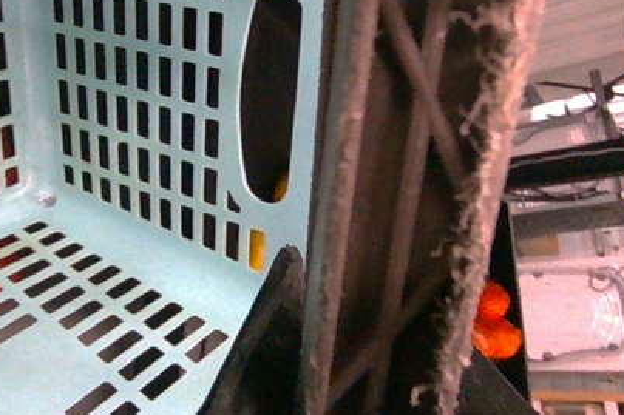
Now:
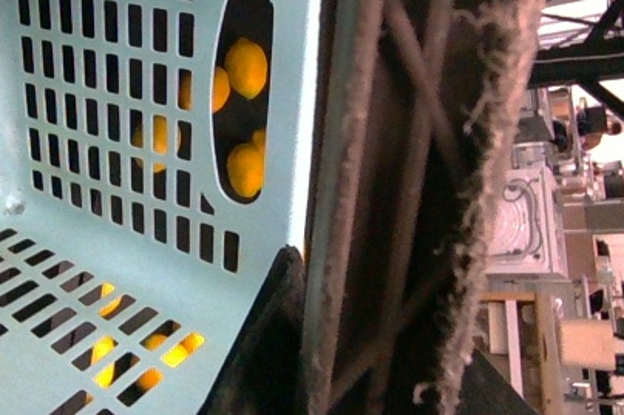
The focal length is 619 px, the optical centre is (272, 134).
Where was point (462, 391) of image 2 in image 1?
on the gripper
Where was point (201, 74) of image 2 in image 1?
moved
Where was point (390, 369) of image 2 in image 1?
on the gripper
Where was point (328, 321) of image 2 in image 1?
on the gripper
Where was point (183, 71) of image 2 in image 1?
moved
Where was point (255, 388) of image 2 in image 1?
on the gripper
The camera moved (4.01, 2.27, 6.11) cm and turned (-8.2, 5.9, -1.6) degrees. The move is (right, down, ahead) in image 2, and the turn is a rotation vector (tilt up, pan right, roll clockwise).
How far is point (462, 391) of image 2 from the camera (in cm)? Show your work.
Same point in image 1: it moves with the camera, so can't triangulate
Estimated depth ≈ 6.9 cm
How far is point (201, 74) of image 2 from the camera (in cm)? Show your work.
Same point in image 1: it moved, so can't triangulate
Estimated depth ≈ 27.6 cm
